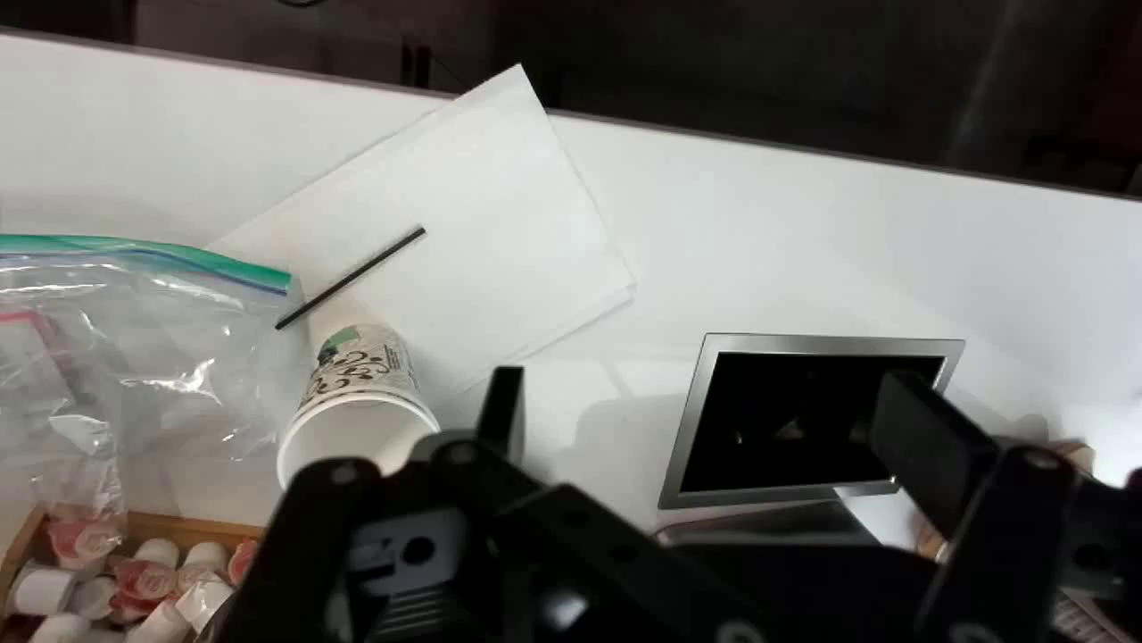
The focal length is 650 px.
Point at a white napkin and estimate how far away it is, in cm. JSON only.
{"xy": [513, 273], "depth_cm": 47.0}
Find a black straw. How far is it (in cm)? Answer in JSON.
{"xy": [414, 235], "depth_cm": 43.8}
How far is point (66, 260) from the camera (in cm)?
37.7
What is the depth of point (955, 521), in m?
0.126
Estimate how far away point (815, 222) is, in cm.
52.5
